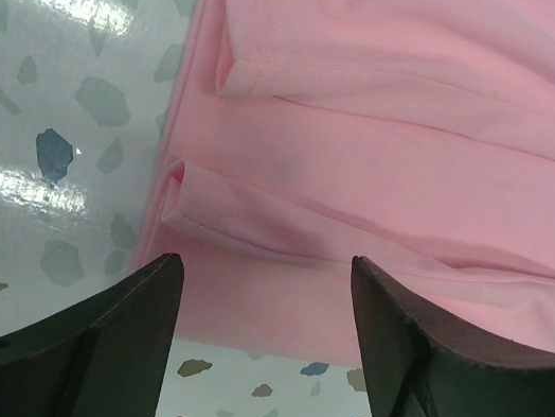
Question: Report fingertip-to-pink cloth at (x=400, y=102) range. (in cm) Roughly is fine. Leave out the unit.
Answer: 10

